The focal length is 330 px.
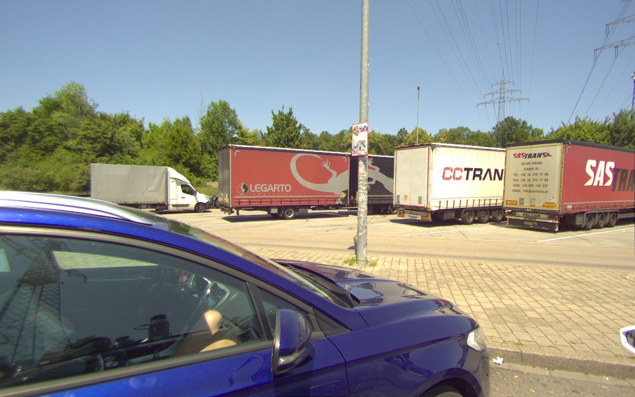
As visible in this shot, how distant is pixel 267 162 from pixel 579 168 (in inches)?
604

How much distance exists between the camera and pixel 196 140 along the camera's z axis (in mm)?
40240

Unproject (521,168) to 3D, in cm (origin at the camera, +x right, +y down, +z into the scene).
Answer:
(963, -150, 1557)

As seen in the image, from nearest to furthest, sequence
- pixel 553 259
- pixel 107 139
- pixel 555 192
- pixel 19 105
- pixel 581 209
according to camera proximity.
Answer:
pixel 553 259 < pixel 555 192 < pixel 581 209 < pixel 107 139 < pixel 19 105

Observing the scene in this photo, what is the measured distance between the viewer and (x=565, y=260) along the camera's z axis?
25.4 feet

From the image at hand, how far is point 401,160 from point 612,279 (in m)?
12.2

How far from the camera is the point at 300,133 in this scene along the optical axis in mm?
45930

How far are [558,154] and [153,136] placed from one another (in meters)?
44.4

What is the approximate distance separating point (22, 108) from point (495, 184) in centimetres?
5283

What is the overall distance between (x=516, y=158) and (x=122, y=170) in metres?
22.7

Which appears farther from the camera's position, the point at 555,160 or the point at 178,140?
the point at 178,140

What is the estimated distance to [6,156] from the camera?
36223mm

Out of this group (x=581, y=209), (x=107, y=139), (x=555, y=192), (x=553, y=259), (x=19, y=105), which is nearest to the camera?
(x=553, y=259)

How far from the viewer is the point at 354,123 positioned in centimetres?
657

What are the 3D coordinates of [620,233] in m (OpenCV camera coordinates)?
(12.69, 1.32, 13.73)

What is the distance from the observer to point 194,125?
4540 centimetres

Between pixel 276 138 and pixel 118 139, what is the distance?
18563 millimetres

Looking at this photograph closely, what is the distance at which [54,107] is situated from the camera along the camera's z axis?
145ft

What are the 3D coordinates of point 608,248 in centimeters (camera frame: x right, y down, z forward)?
(891, 142, 1007)

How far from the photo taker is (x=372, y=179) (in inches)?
871

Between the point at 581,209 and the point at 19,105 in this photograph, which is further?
the point at 19,105

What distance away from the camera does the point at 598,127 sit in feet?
122

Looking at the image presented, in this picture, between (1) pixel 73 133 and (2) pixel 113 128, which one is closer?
(2) pixel 113 128
